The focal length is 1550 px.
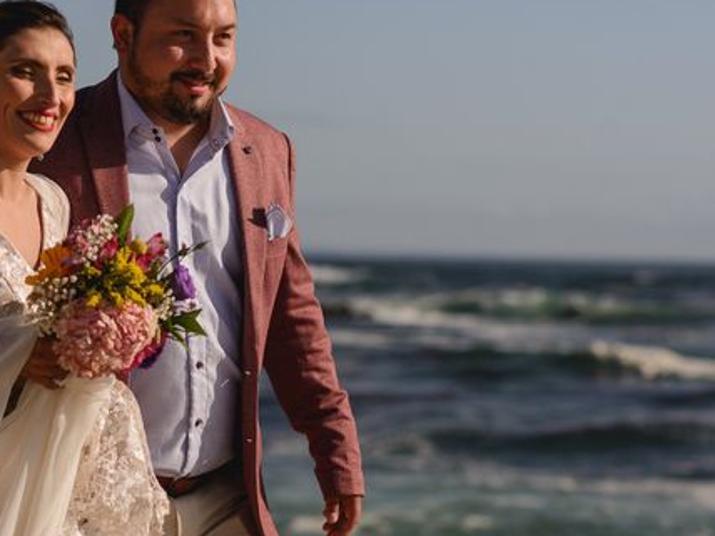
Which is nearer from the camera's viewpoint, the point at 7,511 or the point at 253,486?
the point at 7,511

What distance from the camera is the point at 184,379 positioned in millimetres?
3401

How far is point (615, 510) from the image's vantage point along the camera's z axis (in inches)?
481

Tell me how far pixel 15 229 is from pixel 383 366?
20.3 metres

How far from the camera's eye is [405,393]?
65.1ft

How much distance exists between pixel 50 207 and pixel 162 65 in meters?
0.42

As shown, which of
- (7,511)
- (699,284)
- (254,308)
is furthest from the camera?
(699,284)

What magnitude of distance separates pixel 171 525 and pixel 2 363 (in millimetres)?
720

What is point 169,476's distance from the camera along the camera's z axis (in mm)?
3421

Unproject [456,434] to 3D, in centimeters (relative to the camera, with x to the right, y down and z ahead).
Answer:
(103, 172, 1602)

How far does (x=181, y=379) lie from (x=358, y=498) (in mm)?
645

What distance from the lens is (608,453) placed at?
15398mm

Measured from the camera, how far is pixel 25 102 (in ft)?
10.2

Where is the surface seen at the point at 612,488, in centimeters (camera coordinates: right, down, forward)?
(219, 190, 1340)

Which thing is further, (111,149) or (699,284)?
(699,284)

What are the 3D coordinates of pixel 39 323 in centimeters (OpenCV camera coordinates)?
(-59, 10, 286)

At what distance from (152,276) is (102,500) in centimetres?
51

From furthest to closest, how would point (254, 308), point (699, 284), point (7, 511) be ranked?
point (699, 284)
point (254, 308)
point (7, 511)

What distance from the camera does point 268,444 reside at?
1440cm

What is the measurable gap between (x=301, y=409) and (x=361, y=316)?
1207 inches

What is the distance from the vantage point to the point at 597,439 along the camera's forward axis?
16038mm

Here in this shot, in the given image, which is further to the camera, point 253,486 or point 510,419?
point 510,419

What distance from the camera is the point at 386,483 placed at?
1289cm
